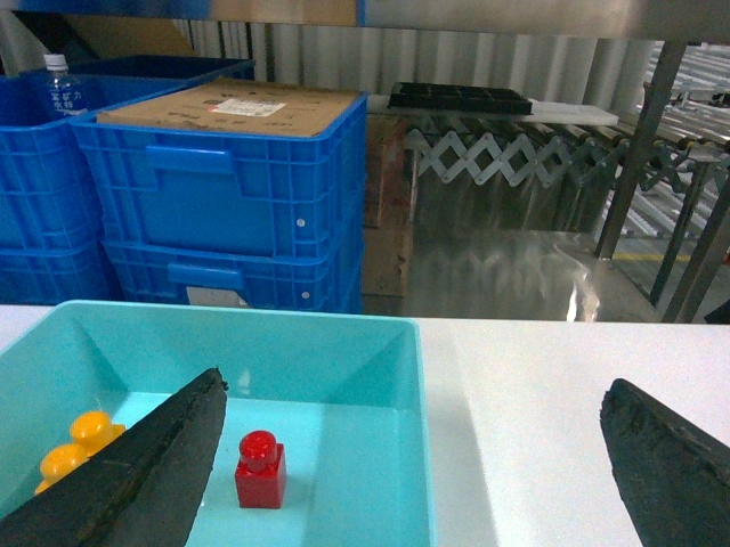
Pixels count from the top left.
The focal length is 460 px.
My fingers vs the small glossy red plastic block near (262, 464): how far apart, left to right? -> Just about 8.8 cm left.
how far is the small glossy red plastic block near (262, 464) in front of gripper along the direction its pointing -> 13.8 cm more.
